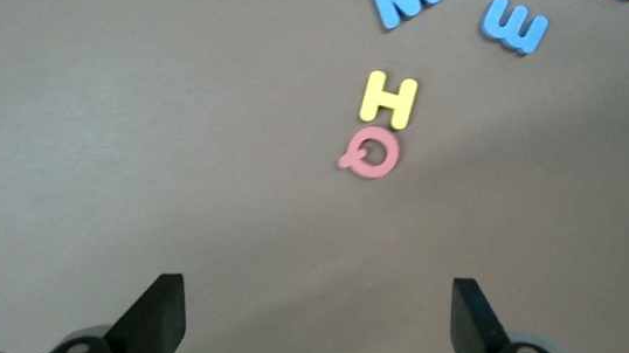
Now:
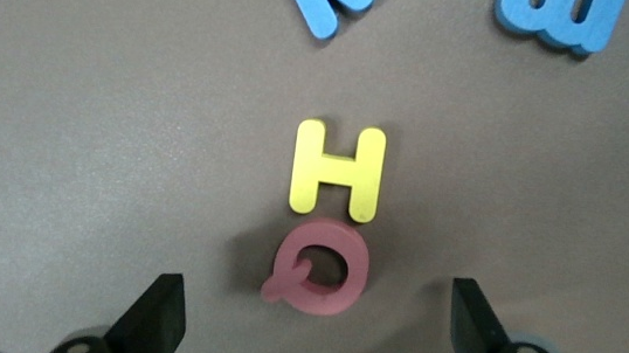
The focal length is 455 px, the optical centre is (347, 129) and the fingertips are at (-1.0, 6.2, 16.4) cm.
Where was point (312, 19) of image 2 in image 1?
[385, 17]
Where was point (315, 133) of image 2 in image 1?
[379, 78]
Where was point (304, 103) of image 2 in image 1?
[373, 62]
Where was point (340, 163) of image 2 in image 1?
[390, 95]
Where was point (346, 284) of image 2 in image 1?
[385, 162]
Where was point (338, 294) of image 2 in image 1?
[380, 167]
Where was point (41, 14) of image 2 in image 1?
out of view
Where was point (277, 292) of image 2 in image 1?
[346, 163]
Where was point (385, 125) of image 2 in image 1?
[416, 78]
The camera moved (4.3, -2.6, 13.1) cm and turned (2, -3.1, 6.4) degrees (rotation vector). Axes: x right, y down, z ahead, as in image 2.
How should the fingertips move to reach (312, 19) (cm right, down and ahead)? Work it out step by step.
Match in image 1: (385, 17)
Lens distortion: small
Corrected for the turn = (385, 17) rotated by (-2, 3.1, -6.4) degrees = (398, 28)
Shift in x = 398 - 312 = 86 px
Pixels from centre = 398 - 347 = 51 px
Depth = (focal length * move right - pixels from centre * move ahead) / shift = (455 * 4.3 - 51 * 13.1) / 86 = (1956.5 - 668.1) / 86 = 1288.4 / 86 = 15.0 cm
Right of the camera = (x - centre x) * depth / focal length = (312 - 347) * 15.0 / 455 = -1.2 cm
Down from the camera = (y - centre y) * depth / focal length = (19 - 129) * 15.0 / 455 = -3.6 cm
From the fingertips = (right, down, depth) - fingertips = (-1.2, -3.6, 15.0) - (-1.0, 6.2, 16.4) = (-0.2, -9.8, -1.4) cm
Would closing now pinch that exact spot? no
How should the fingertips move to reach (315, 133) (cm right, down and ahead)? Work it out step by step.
Match in image 1: (379, 78)
Lens distortion: small
Corrected for the turn = (379, 78) rotated by (-2, 3.1, -6.4) degrees = (399, 89)
Shift in x = 399 - 315 = 84 px
Pixels from centre = 399 - 347 = 52 px
Depth = (focal length * move right - pixels from centre * move ahead) / shift = (455 * 4.3 - 52 * 13.1) / 84 = (1956.5 - 681.2) / 84 = 1275.3 / 84 = 15.2 cm
Right of the camera = (x - centre x) * depth / focal length = (315 - 347) * 15.2 / 455 = -1.1 cm
Down from the camera = (y - centre y) * depth / focal length = (133 - 129) * 15.2 / 455 = 0.1 cm
From the fingertips = (right, down, depth) - fingertips = (-1.1, 0.1, 15.2) - (-1.0, 6.2, 16.4) = (-0.1, -6.1, -1.2) cm
Would closing now pinch that exact spot? no
